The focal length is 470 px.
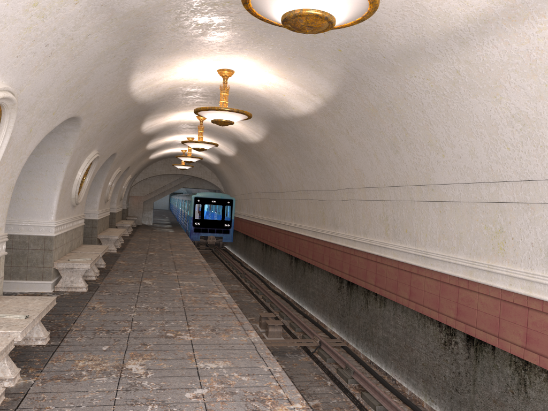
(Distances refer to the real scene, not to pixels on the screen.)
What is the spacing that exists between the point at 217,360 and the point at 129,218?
22.1 metres

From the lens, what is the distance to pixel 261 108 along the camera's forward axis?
33.9ft

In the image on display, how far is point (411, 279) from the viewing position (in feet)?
24.0

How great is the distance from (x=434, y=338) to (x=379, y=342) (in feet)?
5.83

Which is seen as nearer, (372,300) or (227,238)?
(372,300)

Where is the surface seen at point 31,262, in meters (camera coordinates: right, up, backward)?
(-4.15, -0.98, -8.14)

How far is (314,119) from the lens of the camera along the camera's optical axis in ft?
29.6

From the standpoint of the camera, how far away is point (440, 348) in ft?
21.8

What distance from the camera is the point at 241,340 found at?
6.09 m

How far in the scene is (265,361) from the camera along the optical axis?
210 inches

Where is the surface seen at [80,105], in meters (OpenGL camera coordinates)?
(-2.66, 1.37, -6.54)

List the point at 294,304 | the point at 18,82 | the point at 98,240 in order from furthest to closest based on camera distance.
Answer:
1. the point at 98,240
2. the point at 294,304
3. the point at 18,82

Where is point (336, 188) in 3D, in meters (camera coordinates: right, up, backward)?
(1.34, 0.37, -10.15)

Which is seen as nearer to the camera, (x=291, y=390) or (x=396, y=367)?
(x=291, y=390)

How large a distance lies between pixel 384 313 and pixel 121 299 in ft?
14.9

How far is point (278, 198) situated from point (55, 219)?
8.20 metres

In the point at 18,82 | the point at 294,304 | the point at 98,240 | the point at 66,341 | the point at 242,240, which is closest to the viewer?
the point at 18,82

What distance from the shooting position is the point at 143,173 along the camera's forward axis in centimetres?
2641

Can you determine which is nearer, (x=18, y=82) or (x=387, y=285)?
(x=18, y=82)

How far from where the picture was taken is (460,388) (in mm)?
6183

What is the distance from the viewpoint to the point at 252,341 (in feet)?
19.9

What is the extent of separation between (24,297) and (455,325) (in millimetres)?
5340

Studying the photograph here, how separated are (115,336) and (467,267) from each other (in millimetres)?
4509
